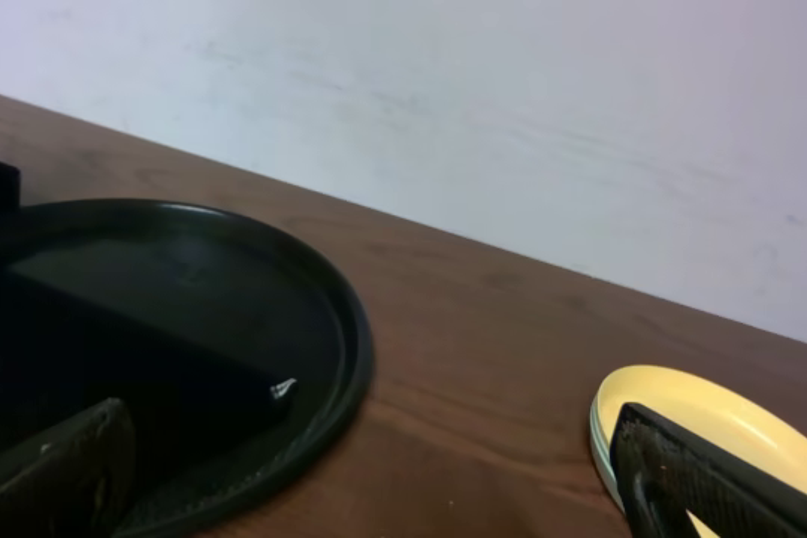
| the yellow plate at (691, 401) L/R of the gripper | right |
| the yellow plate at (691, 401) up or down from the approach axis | down |
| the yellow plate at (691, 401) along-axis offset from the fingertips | 23.7 centimeters |
